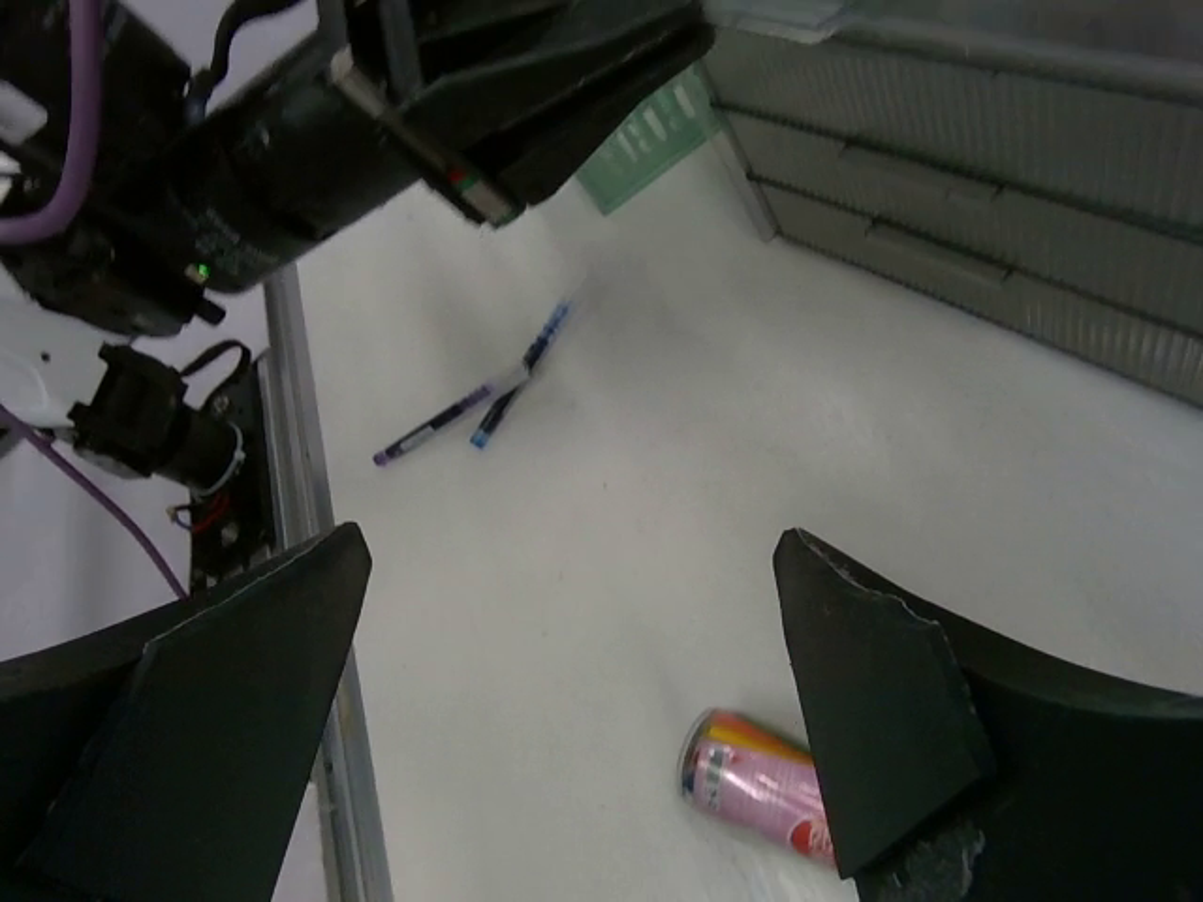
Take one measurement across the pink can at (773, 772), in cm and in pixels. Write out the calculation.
True span ~ 3.7 cm
Opposite edges: (749, 827), (790, 738)
Span in pixels = sqrt((790 - 749)**2 + (827 - 738)**2) = 98 px
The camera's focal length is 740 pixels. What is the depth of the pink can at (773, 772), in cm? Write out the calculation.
Distance = focal length * true span / span in pixels = 740 * 3.7 / 98 = 27.9 cm
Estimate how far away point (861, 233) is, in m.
0.364
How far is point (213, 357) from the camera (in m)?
0.712
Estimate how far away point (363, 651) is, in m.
0.474
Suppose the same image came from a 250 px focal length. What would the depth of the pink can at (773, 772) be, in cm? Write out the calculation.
Distance = focal length * true span / span in pixels = 250 * 3.7 / 98 = 9.4 cm
